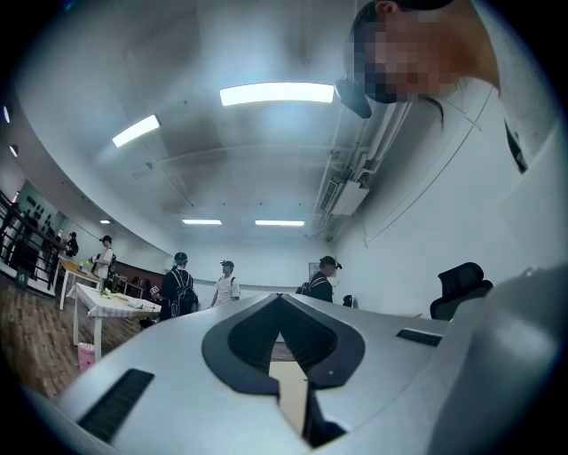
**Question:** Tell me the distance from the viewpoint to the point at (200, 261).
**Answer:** Around 442.3 cm

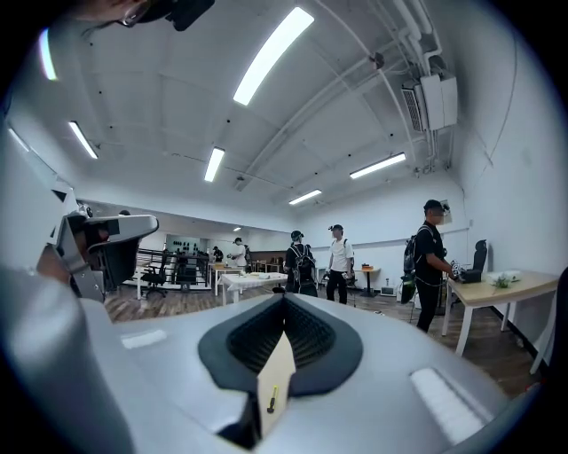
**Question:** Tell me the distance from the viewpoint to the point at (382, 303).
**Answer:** Around 251.8 cm

